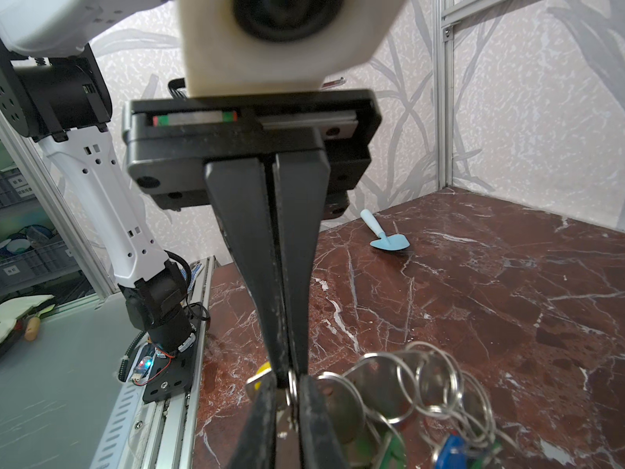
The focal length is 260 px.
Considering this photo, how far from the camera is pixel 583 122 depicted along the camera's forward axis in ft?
1.735

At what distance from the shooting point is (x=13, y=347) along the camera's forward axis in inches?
20.89

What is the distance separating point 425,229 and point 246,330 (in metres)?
0.437

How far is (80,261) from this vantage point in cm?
59.5

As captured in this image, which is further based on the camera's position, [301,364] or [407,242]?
[407,242]

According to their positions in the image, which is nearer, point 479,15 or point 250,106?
point 250,106

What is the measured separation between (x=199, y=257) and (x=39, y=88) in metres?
0.540

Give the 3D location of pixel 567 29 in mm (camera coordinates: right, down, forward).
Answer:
(435, -332, 511)

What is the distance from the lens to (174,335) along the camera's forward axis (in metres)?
0.401

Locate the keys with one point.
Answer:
[255, 390]

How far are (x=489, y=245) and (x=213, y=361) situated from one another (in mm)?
526

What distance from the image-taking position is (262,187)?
3.65 inches

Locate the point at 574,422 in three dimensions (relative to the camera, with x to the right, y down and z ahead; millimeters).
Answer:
(238, 162, 269)

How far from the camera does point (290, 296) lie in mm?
94

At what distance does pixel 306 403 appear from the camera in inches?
2.99

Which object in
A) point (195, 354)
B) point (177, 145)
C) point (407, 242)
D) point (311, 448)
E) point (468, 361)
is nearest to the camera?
point (311, 448)

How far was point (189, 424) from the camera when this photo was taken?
32.2cm

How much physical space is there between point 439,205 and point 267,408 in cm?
72.7
